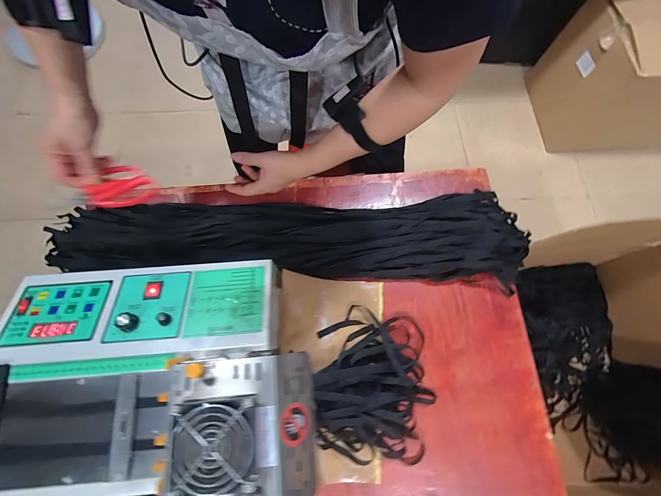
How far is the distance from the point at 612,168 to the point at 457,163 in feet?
2.192

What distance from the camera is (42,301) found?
0.459 metres

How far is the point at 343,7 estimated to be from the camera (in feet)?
0.680

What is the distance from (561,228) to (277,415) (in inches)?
54.52

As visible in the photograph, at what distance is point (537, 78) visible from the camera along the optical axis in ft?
4.145

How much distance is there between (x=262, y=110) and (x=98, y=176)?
30.8cm

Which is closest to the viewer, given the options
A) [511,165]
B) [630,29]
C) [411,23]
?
[411,23]

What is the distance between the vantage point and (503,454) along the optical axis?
1.775 feet

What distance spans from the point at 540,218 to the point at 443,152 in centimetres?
48.6

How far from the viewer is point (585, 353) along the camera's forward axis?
3.255ft

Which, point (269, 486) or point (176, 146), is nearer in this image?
point (269, 486)

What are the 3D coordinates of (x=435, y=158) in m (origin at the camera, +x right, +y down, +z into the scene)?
(0.444, -0.378, 1.250)

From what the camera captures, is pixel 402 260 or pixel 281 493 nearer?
pixel 281 493

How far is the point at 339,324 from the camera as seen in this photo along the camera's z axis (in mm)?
584

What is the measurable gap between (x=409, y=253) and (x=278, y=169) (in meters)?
0.307

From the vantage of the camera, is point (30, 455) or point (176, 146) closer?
point (30, 455)

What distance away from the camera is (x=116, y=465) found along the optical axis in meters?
0.366

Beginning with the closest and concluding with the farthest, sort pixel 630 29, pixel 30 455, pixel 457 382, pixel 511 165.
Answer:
pixel 30 455 < pixel 457 382 < pixel 630 29 < pixel 511 165

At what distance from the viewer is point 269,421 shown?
1.029 feet

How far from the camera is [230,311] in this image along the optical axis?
1.461ft

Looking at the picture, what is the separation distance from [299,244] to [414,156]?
84.9 centimetres

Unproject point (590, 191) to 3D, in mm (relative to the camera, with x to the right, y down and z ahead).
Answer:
(1091, -237, 1243)

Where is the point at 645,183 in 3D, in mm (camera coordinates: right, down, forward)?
(1340, -273, 1257)
